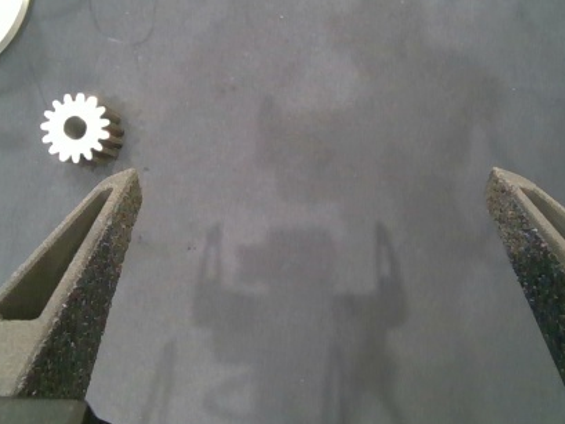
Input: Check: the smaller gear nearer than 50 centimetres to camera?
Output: Yes
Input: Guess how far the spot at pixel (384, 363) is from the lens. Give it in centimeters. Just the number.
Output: 28.4
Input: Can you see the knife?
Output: No
